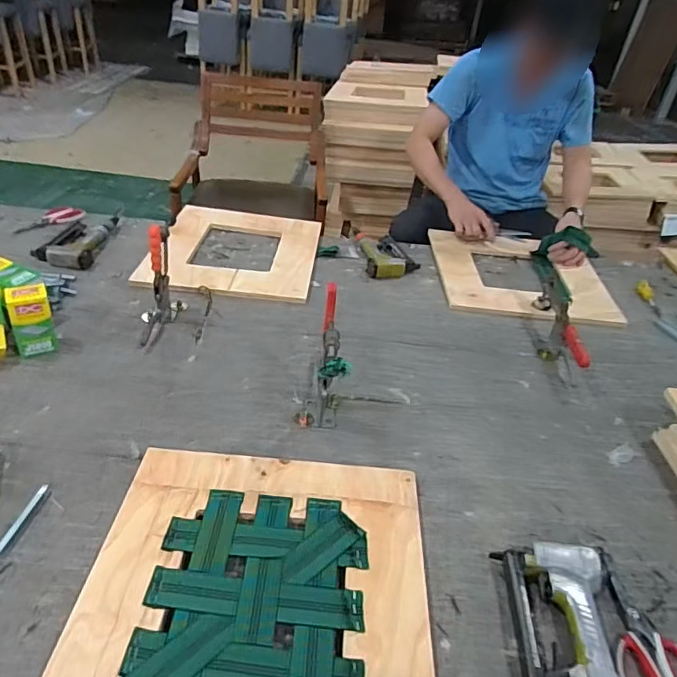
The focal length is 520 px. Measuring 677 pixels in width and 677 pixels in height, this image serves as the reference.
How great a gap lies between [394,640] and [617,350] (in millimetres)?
803

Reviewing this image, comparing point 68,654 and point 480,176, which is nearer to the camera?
point 68,654

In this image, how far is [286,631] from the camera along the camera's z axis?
590 millimetres

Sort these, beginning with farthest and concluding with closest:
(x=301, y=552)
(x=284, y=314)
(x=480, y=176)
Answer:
(x=480, y=176), (x=284, y=314), (x=301, y=552)

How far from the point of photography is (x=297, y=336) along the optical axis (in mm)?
1068

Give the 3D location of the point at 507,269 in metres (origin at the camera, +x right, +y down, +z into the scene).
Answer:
(0.446, -0.183, 1.377)

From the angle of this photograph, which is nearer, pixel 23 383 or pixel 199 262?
pixel 23 383

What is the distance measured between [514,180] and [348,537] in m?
1.34

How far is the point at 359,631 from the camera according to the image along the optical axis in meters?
0.60

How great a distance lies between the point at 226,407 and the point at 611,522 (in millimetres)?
614

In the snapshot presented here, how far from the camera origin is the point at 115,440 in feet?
2.60

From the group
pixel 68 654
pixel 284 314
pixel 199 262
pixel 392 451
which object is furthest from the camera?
pixel 199 262

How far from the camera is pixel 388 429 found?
0.88m

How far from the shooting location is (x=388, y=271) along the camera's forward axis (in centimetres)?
128.4

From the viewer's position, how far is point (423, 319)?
116.2 centimetres

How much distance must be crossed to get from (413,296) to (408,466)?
531mm

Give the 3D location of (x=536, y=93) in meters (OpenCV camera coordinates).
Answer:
(0.578, -0.718, 1.506)

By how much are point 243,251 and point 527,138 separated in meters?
0.95

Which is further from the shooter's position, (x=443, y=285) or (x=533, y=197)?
(x=533, y=197)

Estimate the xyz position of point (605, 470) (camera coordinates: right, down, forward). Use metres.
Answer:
(0.429, 0.211, 0.850)

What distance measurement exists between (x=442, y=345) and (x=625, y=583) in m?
0.51

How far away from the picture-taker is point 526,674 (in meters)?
0.58

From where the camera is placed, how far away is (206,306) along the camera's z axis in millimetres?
1112
